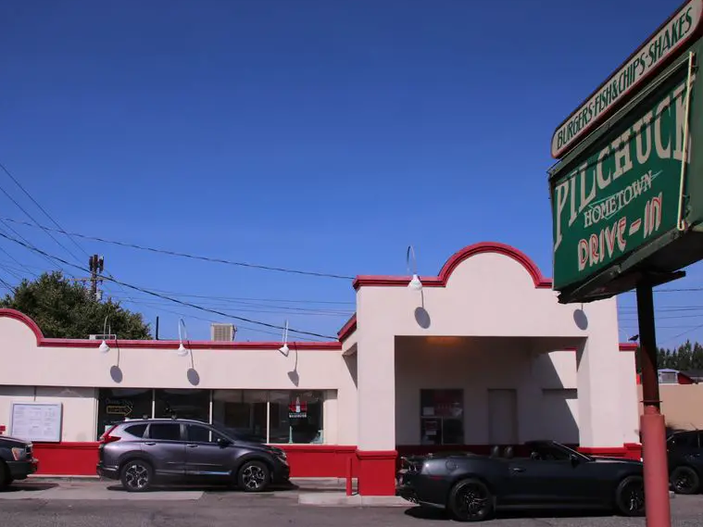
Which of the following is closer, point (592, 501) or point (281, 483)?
point (592, 501)

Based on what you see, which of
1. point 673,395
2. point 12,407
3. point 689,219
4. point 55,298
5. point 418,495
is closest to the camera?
point 689,219

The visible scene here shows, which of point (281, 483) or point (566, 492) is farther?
point (281, 483)

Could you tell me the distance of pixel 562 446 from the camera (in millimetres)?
14089

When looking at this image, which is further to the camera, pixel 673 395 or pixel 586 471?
pixel 673 395

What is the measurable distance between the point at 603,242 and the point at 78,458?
17.5 metres

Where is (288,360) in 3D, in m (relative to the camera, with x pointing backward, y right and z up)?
(-21.56, -1.75, -2.69)

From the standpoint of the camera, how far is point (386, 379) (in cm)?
1648

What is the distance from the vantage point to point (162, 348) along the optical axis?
2147cm

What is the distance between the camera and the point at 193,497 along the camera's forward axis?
1606 centimetres

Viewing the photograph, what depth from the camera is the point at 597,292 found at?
25.3 feet

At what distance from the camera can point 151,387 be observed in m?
21.4

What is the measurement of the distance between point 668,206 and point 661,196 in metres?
0.14

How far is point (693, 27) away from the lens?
573 centimetres

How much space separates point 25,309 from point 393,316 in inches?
1318

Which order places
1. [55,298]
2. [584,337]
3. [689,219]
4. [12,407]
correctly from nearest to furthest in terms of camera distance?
[689,219], [584,337], [12,407], [55,298]

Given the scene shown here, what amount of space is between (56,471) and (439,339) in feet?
35.5

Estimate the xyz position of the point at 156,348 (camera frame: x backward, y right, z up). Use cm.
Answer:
(-2148, -539, -236)

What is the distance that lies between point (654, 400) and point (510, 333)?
10357mm

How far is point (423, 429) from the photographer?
1993 centimetres

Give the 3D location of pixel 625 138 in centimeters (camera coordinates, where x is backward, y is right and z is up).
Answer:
(-676, 232, 106)

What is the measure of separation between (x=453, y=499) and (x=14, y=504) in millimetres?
8299

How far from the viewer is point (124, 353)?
69.9 feet
